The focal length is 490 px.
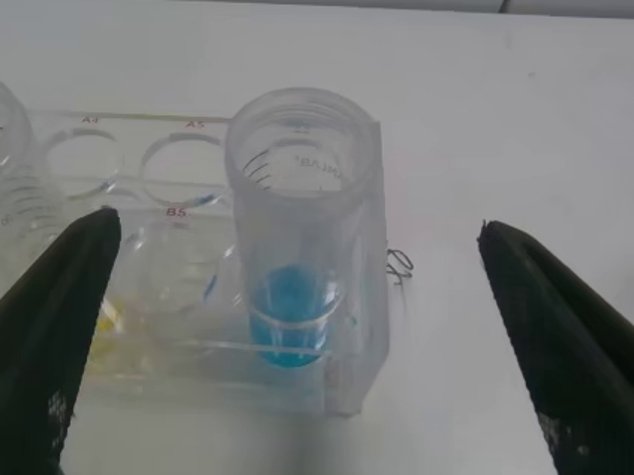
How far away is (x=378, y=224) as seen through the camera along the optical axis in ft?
0.775

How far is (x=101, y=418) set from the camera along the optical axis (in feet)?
0.581

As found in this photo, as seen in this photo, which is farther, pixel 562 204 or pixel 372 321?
pixel 562 204

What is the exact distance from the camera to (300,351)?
16.0 centimetres

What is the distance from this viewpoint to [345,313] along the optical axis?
0.208 m

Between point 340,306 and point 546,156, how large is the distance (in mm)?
141

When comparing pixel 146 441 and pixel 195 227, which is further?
pixel 195 227

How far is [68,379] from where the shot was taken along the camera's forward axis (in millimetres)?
85

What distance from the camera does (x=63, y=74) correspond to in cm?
27.9

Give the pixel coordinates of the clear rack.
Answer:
[158, 173]

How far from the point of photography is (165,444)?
17.5 centimetres

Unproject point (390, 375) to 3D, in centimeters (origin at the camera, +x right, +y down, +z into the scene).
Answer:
(2.9, 5.5, 19.7)

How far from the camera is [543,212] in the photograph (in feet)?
0.813

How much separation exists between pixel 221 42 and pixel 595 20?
239mm

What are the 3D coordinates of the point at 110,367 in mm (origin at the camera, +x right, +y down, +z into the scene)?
(-83, 53, 186)

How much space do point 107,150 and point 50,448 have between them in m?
0.201

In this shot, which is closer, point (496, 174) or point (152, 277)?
point (152, 277)

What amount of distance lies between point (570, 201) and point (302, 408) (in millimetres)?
167
